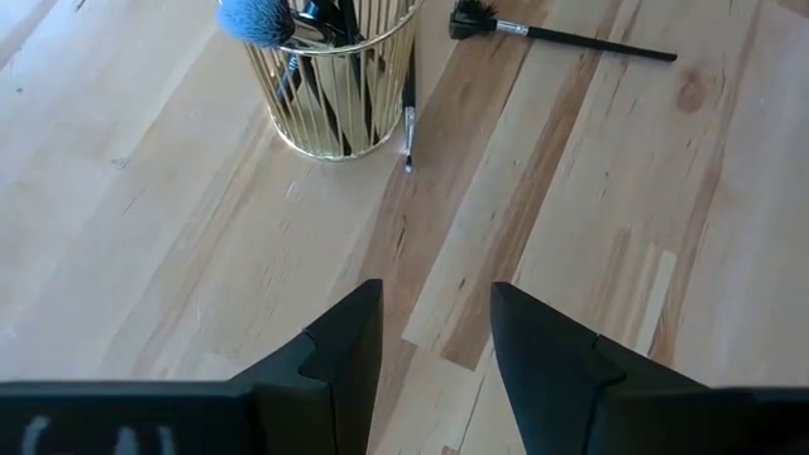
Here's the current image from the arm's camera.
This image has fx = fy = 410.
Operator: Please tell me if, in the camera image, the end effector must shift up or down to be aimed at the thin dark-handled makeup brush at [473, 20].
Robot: To face the thin dark-handled makeup brush at [473, 20] head-on, the arm should shift in its camera frame up.
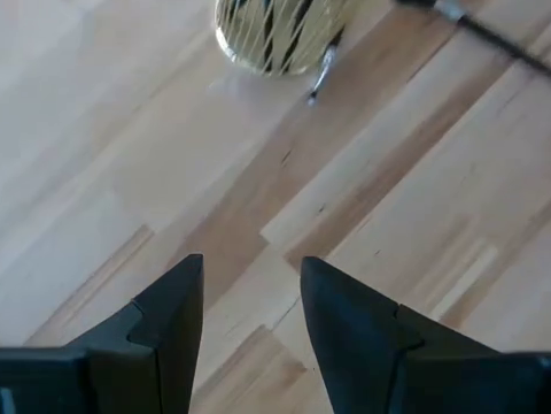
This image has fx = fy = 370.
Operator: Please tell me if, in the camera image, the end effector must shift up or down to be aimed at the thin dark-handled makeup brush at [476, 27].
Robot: To face the thin dark-handled makeup brush at [476, 27] head-on, the arm should shift in its camera frame up.
